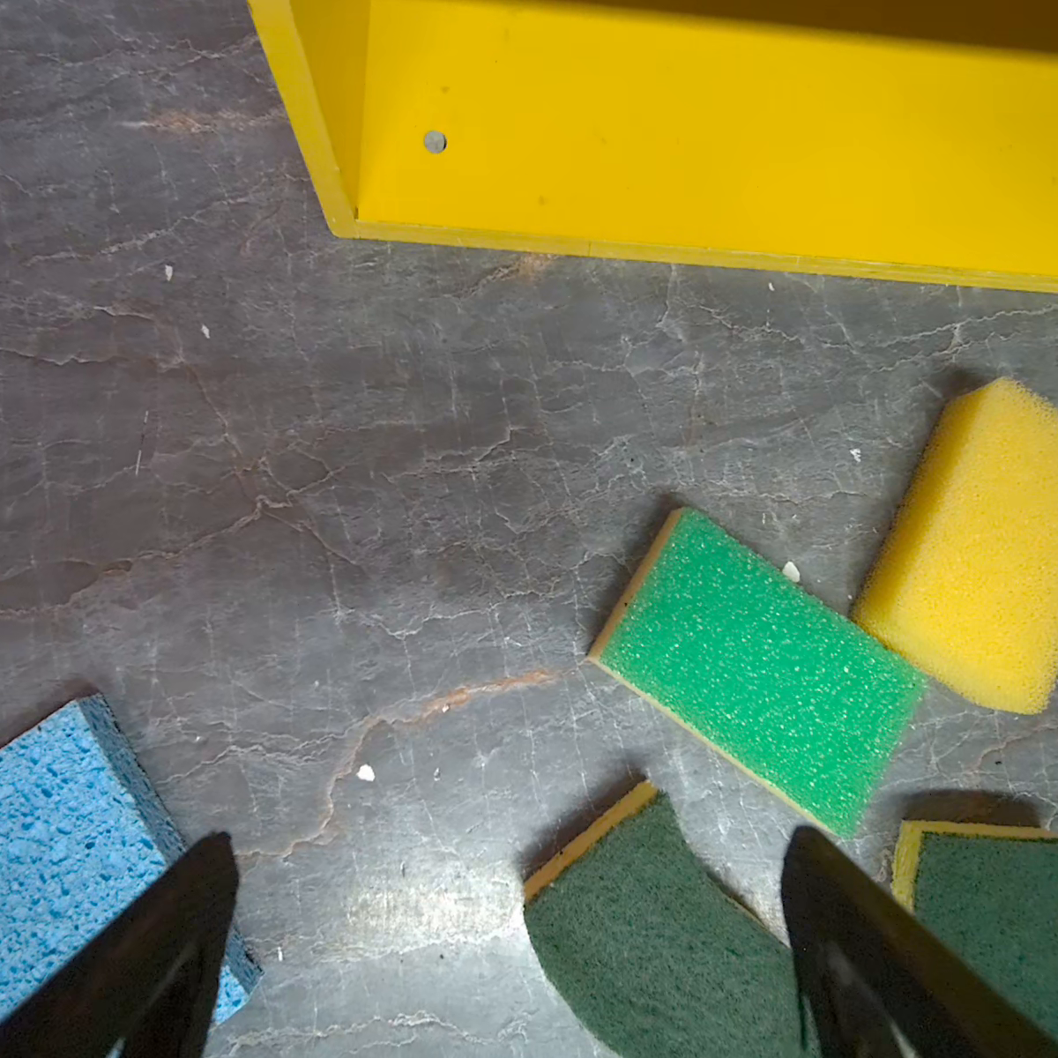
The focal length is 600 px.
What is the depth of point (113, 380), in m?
0.245
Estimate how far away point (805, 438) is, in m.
0.262
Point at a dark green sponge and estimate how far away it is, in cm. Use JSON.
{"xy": [670, 972], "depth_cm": 21.1}
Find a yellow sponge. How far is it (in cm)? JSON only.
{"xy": [987, 563], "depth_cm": 23.4}
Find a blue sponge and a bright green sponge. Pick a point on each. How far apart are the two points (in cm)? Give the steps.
Blue sponge: at (35, 846), depth ≈ 20.9 cm
Bright green sponge: at (788, 689), depth ≈ 22.8 cm
Difference across the image ≈ 27.8 cm
Depth difference = 22.8 − 20.9 = 1.9 cm
Total distance = √(difference across the image² + depth difference²) = √(27.8² + 1.9²) = 27.9 cm
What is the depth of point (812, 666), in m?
0.230
